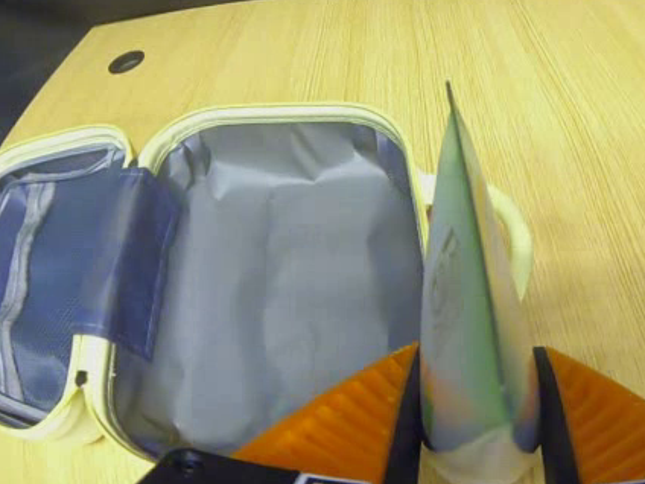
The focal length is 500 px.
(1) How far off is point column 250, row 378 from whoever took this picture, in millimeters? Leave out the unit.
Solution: 334
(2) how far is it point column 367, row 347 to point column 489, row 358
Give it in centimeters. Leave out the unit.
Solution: 23.0
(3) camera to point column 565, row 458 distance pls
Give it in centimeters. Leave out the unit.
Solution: 8.5
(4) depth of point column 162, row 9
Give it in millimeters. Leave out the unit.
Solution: 625
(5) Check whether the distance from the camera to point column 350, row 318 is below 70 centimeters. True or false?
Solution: True.
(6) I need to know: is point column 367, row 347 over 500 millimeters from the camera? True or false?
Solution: False.
